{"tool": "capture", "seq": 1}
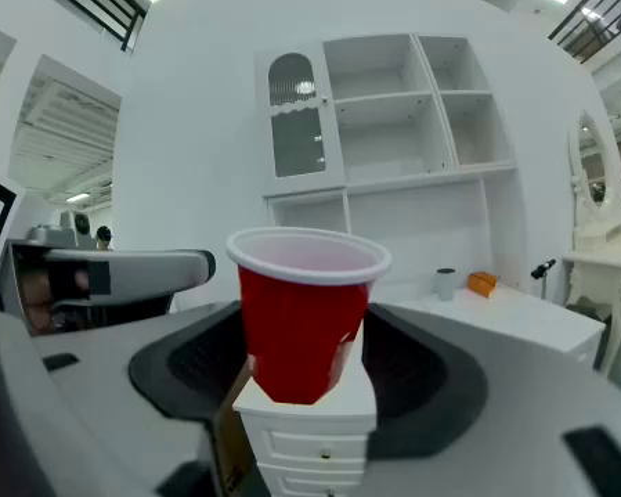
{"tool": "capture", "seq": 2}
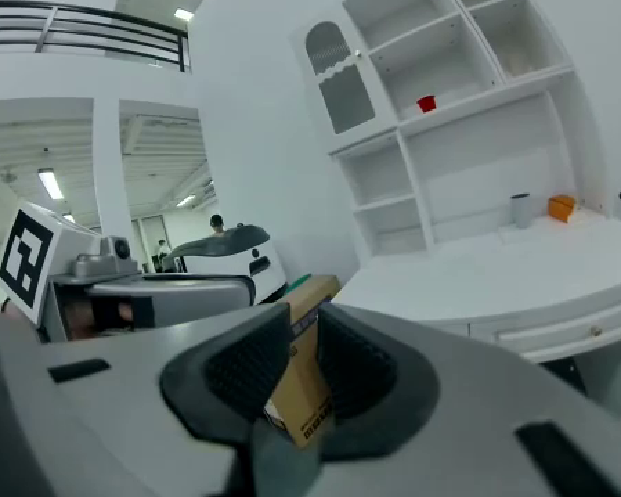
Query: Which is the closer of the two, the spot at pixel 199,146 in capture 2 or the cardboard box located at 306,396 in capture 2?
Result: The cardboard box located at 306,396 in capture 2, it seems.
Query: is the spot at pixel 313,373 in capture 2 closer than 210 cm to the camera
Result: Yes.
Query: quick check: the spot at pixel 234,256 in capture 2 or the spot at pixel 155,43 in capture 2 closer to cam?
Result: Going with the spot at pixel 234,256 in capture 2.
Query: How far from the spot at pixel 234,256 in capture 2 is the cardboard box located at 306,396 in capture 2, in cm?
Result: roughly 76.3 cm
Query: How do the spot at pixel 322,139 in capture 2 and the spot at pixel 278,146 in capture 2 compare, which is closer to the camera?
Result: The nearer one is the spot at pixel 322,139 in capture 2.
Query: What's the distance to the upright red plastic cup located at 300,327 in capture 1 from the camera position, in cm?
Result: That's 9.2 cm.
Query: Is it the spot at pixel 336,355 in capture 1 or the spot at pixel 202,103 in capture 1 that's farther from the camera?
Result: The spot at pixel 202,103 in capture 1 sits farther back.
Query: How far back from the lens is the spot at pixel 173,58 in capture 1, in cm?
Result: Roughly 96.0 cm.
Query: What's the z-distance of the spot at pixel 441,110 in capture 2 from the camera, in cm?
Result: That's 53.6 cm.
